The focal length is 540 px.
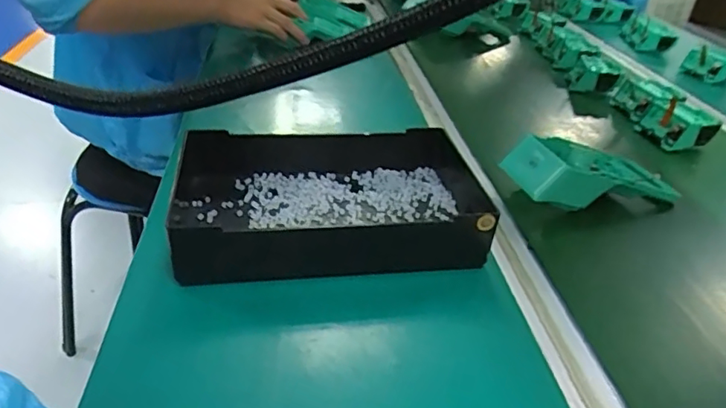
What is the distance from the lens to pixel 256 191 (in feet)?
1.71

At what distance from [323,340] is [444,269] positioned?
4.71 inches

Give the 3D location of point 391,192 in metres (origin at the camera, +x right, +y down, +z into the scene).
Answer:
(0.028, -0.011, 0.533)

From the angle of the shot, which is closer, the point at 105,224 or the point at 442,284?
the point at 442,284

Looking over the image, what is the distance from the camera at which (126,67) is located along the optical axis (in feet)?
2.76

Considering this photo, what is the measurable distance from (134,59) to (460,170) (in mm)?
577

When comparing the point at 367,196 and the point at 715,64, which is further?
the point at 715,64

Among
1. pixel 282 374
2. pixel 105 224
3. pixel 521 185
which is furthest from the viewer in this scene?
pixel 105 224

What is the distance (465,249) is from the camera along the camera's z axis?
44.4 centimetres

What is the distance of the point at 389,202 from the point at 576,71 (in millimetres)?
524

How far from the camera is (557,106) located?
0.90m

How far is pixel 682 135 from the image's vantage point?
2.256 ft

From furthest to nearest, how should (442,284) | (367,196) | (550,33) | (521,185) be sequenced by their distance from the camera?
(550,33) → (521,185) → (367,196) → (442,284)

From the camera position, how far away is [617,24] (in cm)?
127.9

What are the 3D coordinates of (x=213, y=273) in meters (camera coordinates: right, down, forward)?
(-0.115, 0.053, 0.415)

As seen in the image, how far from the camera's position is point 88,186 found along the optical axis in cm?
100.6

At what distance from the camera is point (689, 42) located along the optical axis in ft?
3.44

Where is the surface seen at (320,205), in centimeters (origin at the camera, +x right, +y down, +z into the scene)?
(-4.0, 0.2, 50.6)

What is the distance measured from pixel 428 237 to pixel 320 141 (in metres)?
0.18

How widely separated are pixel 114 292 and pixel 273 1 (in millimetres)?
1032

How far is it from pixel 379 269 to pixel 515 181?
0.23 metres

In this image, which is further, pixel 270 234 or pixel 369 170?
pixel 369 170

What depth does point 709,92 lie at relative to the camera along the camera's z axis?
101.4 centimetres
